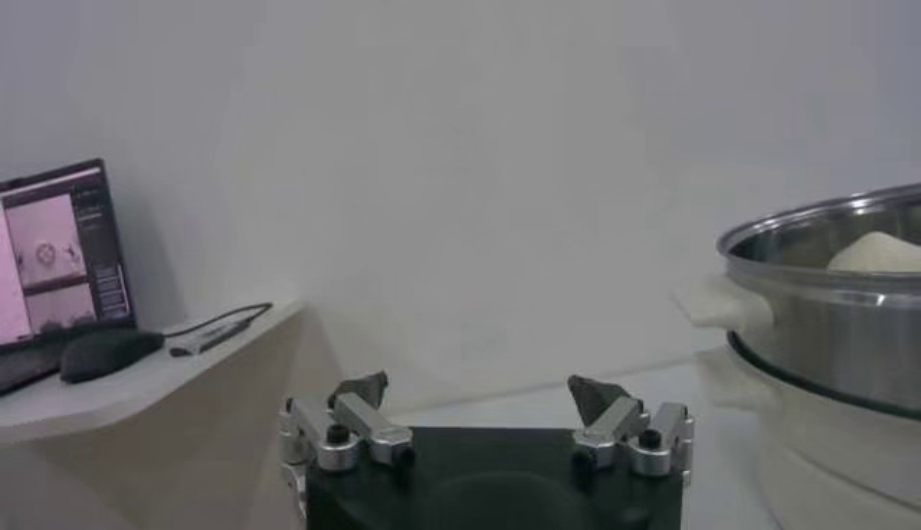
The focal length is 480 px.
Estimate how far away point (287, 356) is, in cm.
73.9
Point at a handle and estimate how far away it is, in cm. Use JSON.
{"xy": [717, 304], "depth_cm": 31.3}
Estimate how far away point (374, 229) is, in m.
0.682
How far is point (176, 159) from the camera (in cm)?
70.1
